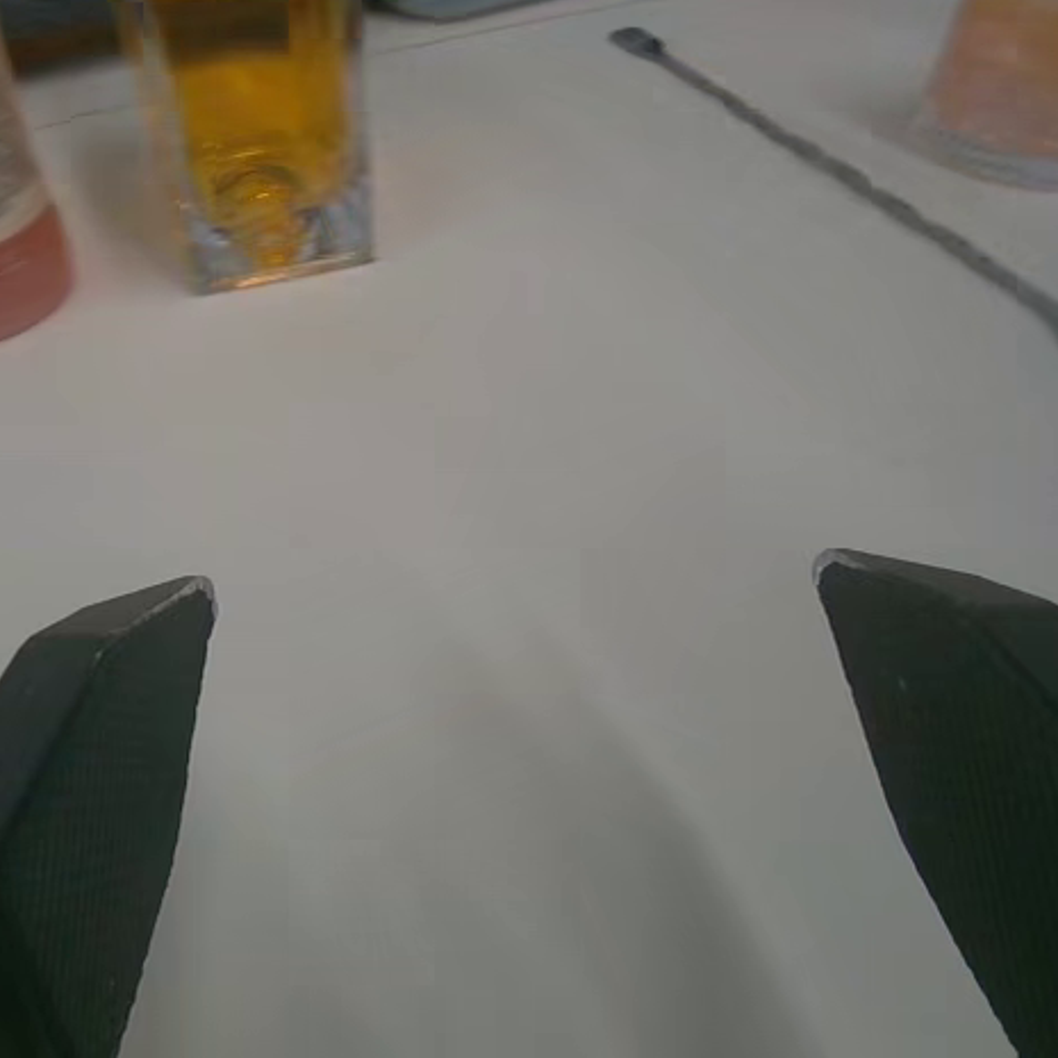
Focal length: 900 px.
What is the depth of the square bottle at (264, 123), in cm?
22.3
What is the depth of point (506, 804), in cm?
14.0
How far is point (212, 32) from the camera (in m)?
0.199
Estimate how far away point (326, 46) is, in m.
0.209
